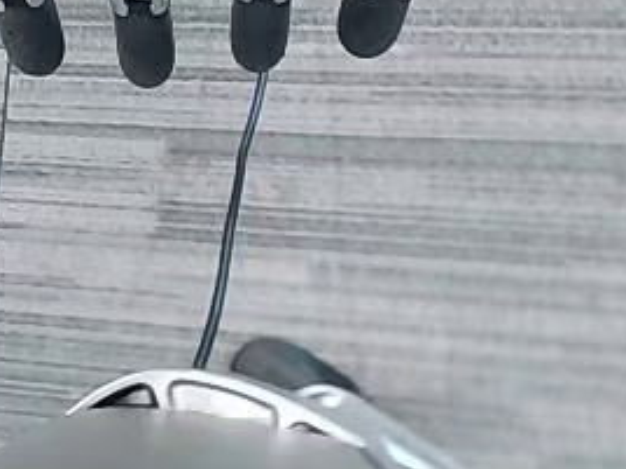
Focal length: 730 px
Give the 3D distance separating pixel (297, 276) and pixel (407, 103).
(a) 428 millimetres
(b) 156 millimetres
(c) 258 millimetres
(b)
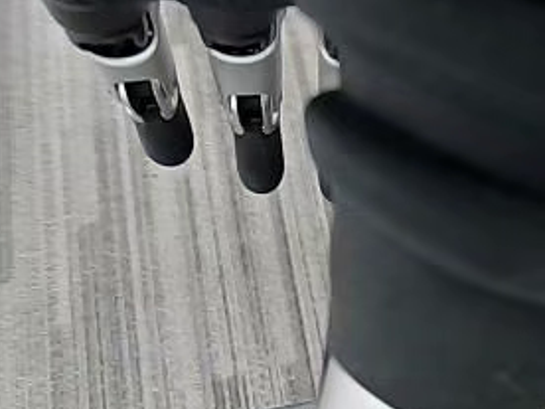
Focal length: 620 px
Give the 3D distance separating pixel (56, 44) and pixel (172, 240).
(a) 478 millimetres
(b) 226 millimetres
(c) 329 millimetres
(c)
